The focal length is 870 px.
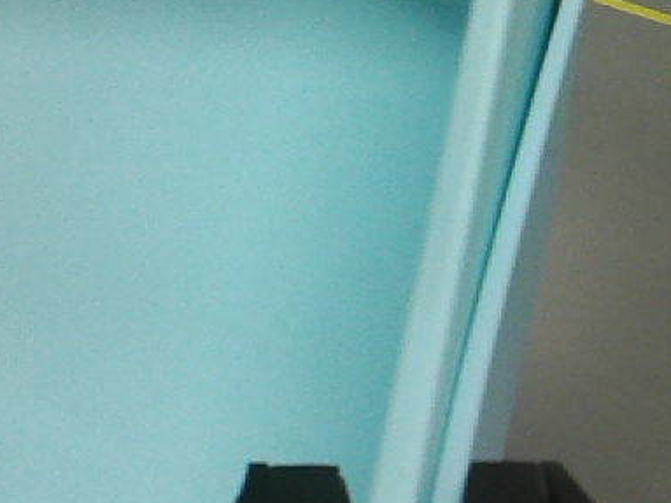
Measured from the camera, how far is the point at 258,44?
21.3cm

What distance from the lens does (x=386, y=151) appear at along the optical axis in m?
0.207

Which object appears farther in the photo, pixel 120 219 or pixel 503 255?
pixel 120 219

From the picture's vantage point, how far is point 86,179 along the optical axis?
0.218 m

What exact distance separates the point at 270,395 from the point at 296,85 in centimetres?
7.5

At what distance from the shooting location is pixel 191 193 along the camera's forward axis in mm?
213

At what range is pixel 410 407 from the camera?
0.101 meters

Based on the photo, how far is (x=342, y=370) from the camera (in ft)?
0.672

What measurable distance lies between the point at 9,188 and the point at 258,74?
68 millimetres

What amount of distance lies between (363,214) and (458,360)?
9.7 centimetres

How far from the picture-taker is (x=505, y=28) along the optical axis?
0.112 meters

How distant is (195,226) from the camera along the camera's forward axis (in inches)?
8.37

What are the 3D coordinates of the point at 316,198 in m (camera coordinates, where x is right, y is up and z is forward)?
(-0.005, 0.013, 0.208)

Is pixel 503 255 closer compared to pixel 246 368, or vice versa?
pixel 503 255

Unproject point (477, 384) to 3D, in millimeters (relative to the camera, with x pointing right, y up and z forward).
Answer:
(19, -18, 113)

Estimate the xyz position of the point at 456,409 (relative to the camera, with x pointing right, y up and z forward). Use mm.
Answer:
(16, -20, 110)

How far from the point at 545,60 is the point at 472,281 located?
50mm

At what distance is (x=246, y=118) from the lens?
0.213 m

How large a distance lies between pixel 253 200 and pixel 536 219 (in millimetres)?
78

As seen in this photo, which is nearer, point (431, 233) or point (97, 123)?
point (431, 233)

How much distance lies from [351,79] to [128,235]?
6.6cm
